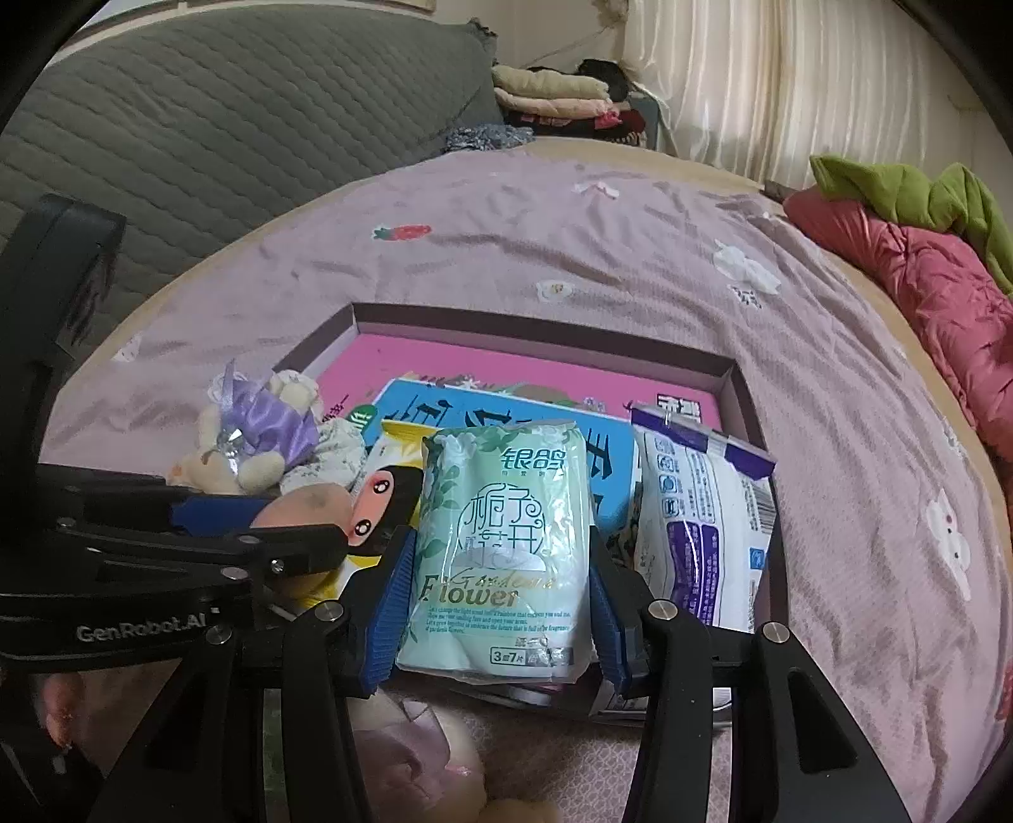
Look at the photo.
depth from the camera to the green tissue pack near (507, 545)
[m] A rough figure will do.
The green tissue pack near (507, 545) sits about 0.10 m away.
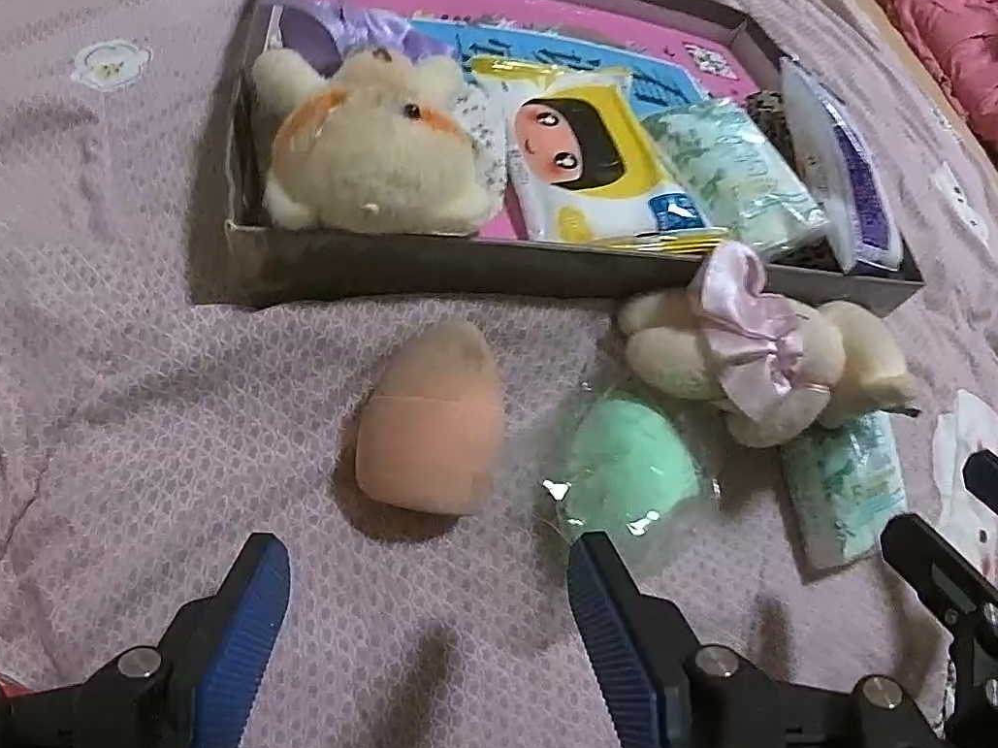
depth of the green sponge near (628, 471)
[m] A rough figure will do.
The green sponge near (628, 471) sits about 0.15 m away.
